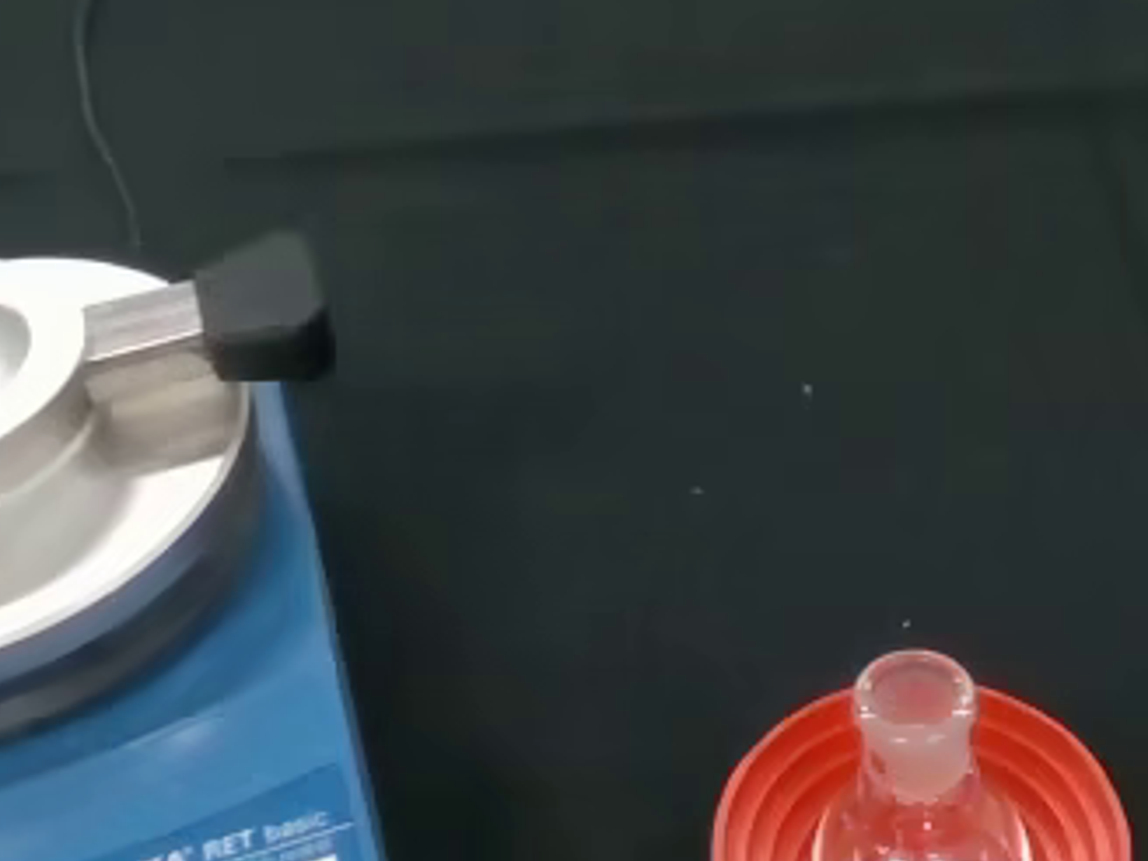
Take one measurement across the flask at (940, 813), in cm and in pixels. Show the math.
Actual span ~ 4.3 cm
Edges: (827, 813), (1020, 813)
Apparent span = 1020 - 827 = 193 px
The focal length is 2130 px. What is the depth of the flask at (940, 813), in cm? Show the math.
Depth = focal length * actual span / apparent span = 2130 * 4.3 / 193 = 47.5 cm
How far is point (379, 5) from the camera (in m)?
0.839
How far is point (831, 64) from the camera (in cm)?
80.0
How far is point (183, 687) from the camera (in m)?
0.512
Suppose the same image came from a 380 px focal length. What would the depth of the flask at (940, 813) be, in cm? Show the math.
Depth = focal length * actual span / apparent span = 380 * 4.3 / 193 = 8.5 cm
